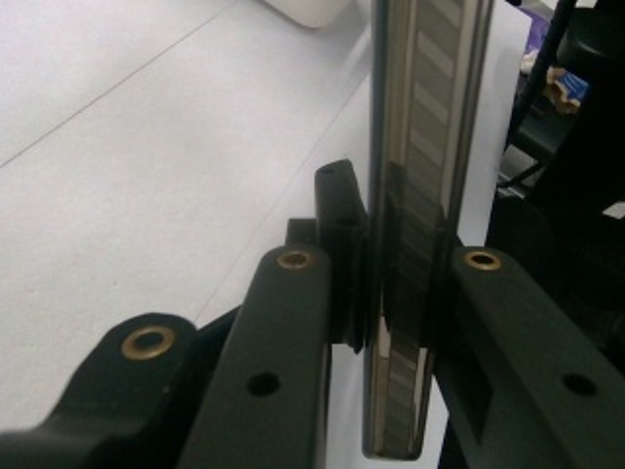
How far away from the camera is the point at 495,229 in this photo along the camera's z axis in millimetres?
251

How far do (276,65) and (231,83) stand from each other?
0.114 ft

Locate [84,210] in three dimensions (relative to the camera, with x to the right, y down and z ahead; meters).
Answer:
(-0.087, -0.009, 0.167)

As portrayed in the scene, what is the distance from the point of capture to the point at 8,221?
0.16 m

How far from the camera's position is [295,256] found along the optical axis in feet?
0.28

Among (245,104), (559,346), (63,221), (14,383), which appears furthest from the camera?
(245,104)

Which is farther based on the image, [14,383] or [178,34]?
[178,34]

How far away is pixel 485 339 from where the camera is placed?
0.06 m

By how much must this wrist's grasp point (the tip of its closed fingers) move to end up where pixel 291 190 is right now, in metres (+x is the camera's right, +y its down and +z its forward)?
(-0.020, -0.017, 0.098)

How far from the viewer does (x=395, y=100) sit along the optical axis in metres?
0.06

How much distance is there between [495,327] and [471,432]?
2.2 centimetres

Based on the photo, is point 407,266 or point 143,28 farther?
point 143,28

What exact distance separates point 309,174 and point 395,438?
143 mm

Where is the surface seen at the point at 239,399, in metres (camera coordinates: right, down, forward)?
(-0.009, 0.020, 0.052)

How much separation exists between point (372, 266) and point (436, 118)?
0.098 ft

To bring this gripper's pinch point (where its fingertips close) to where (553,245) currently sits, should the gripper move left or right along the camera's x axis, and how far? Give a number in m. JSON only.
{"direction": "right", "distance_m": 0.135}

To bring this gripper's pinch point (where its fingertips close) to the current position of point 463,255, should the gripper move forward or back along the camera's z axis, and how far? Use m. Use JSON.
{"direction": "back", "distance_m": 0.026}

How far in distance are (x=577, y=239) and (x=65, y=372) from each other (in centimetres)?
27.0

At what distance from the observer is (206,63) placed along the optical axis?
0.751ft

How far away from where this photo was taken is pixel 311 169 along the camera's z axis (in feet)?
0.71

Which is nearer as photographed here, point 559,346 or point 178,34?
point 559,346

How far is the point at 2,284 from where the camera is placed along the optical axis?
0.14m

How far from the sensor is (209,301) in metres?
0.17

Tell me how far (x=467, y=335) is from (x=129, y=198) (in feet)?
0.49

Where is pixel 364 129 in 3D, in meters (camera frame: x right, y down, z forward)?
(0.030, -0.061, 0.246)

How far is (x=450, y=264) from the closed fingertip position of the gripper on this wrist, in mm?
36

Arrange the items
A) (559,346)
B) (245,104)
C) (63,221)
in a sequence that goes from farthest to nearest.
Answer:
(245,104), (63,221), (559,346)
